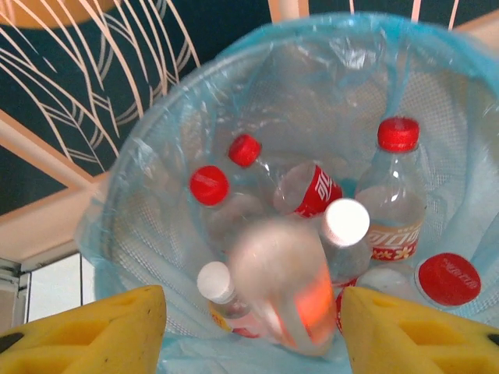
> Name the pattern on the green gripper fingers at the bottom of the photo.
The gripper fingers at the bottom are yellow, not green, and have no clear pattern.
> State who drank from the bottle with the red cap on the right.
Can't tell from the photo
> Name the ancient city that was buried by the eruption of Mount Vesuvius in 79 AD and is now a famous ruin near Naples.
Pompeii was buried by the eruption of Mount Vesuvius in 79 AD.
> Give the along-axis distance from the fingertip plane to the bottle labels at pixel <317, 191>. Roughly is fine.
21 centimeters ahead.
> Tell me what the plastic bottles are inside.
A bin lined with a blue bag
